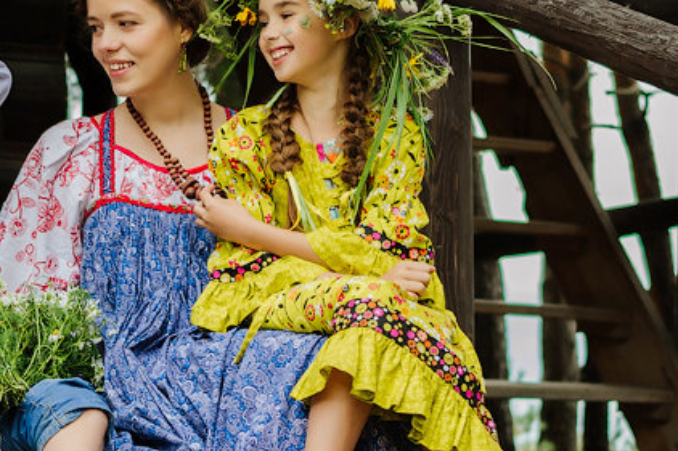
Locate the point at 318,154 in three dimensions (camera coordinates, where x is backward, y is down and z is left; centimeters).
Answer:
(-335, -14, 4)

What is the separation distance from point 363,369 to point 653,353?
12.3 ft

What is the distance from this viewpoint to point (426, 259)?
3.32 m

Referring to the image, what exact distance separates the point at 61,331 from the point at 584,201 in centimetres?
371

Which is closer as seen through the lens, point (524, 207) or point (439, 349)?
point (439, 349)

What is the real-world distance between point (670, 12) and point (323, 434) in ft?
6.01

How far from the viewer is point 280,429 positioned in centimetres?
300

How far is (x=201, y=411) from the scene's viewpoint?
3.14m

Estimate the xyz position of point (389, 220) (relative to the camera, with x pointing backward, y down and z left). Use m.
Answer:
(-3.24, -0.01, -0.10)

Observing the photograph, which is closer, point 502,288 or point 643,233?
point 643,233

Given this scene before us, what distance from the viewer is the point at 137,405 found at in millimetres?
3157

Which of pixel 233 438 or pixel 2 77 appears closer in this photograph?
pixel 233 438

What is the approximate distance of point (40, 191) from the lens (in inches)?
139

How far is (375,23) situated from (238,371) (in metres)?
0.83

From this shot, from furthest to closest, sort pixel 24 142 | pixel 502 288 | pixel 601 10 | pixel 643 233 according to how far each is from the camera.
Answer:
pixel 502 288, pixel 643 233, pixel 24 142, pixel 601 10

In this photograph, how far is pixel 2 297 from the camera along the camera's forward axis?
10.6ft

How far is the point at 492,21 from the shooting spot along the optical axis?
3.60 metres

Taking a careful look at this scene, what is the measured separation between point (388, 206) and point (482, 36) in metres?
3.03

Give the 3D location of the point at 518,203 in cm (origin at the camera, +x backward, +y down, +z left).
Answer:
(-1260, -17, -138)

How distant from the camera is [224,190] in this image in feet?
11.0

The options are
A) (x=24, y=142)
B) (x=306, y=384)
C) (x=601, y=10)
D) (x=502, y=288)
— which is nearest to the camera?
(x=306, y=384)

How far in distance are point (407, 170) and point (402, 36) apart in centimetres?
36

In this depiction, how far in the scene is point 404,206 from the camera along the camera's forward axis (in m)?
3.26
